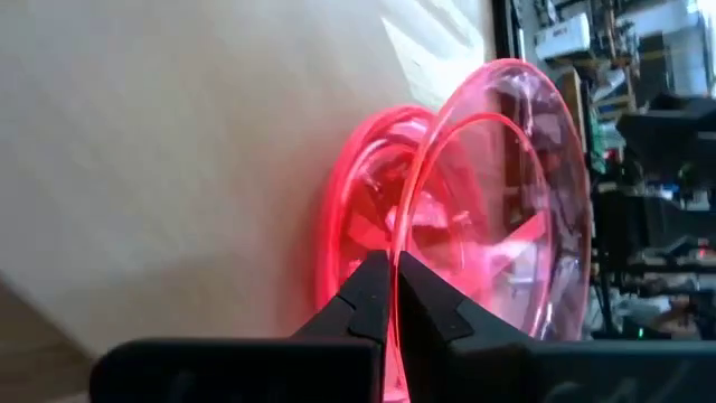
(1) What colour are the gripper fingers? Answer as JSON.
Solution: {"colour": "black"}
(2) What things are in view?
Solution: Gripper, clear pink plates, pale tabletop, background clutter
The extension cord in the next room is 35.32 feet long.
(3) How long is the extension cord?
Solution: 35.32 feet
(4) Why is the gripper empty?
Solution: It isn't; it's gripping something see-through and pink.
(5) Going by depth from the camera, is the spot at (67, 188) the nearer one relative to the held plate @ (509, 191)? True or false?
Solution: true
